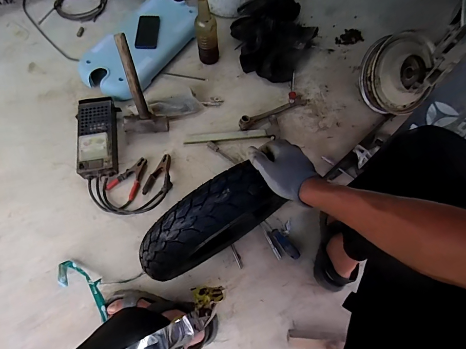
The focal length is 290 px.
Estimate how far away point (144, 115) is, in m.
0.880
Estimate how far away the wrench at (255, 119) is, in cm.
102.3
